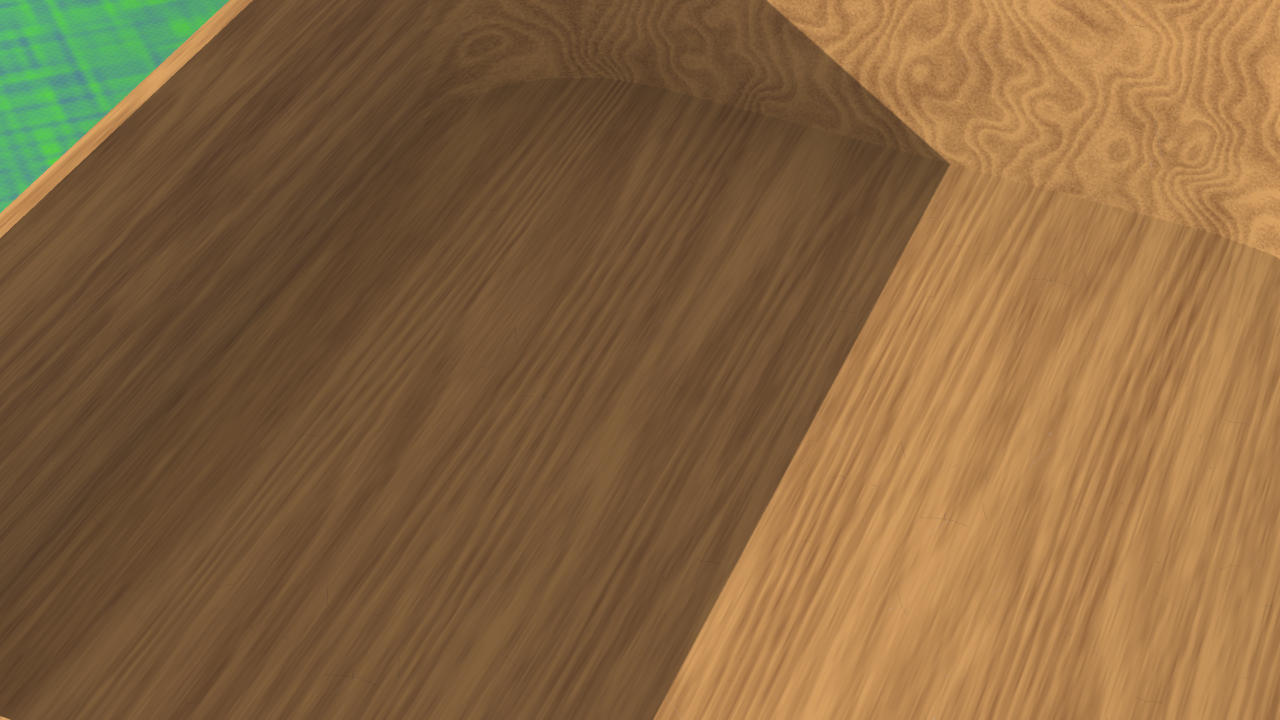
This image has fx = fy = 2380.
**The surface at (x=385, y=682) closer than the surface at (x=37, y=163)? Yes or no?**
Yes

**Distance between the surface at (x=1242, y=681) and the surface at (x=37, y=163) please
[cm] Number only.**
23.3

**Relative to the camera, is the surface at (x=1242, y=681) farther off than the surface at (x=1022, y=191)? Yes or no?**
No

